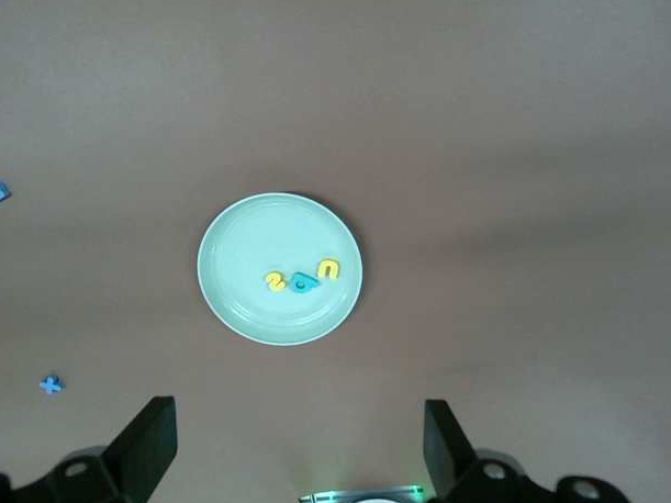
Query: How big is the depth gap between the point at <305, 472> and the point at <661, 224> (centimetres)? Write numbers in words.
Result: fifteen centimetres
Query: Tell me how far into the scene the point at <141, 422> sits, measured from the camera. [centimetres] Write numbers in words.
Result: thirteen centimetres
Query: I'd like the distance from the camera to the green plate at <242, 287>. [centimetres] Write numbers in words.
Result: fifty-four centimetres
Query: distance from the point at <666, 174> to the green plate at <242, 287> (centimetres)? Write numbers in words.
Result: fifty-two centimetres
Query: Between the point at <305, 472> and the point at <637, 302>, what's the distance (centimetres)? Write numbers in words.
Result: fifty-three centimetres
Query: Report the depth value at the point at <666, 174>. [centimetres] Write numbers in words.
Result: forty-nine centimetres
Query: Compute the depth of the point at <612, 12> in camera coordinates. [centimetres] Write numbers in words.
Result: forty-three centimetres
